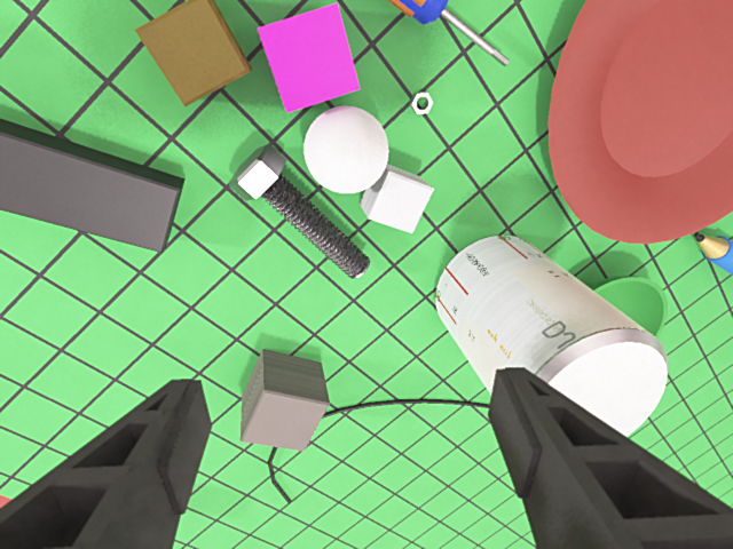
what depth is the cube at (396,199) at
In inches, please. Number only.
8.8
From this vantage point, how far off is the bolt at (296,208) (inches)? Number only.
8.7
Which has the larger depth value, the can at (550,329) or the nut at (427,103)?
nut
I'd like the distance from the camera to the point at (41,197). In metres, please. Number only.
0.194
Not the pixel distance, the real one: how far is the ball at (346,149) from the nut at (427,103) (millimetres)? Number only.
61
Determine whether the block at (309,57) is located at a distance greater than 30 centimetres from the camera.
nope
